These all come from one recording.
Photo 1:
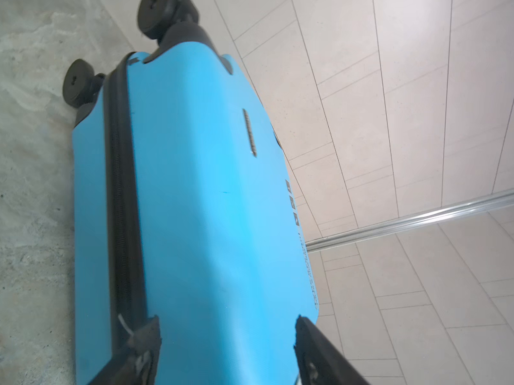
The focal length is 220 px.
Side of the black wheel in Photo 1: left.
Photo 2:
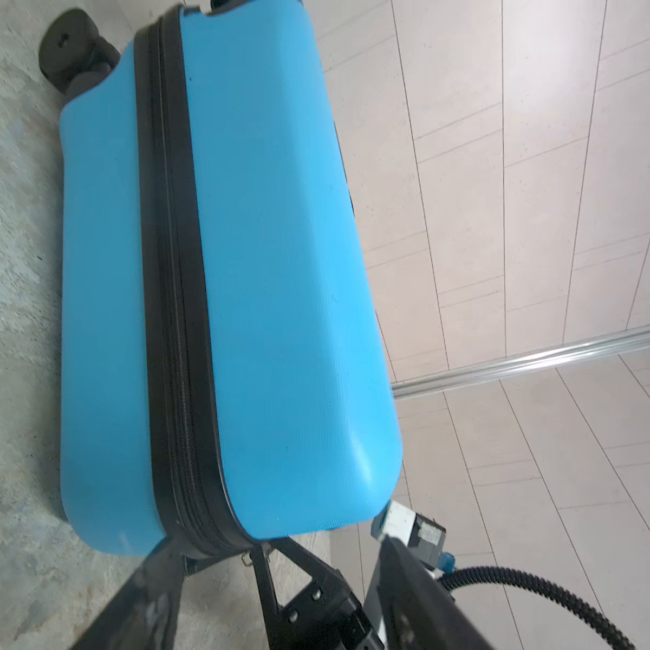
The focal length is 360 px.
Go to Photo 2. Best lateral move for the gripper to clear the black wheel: right.
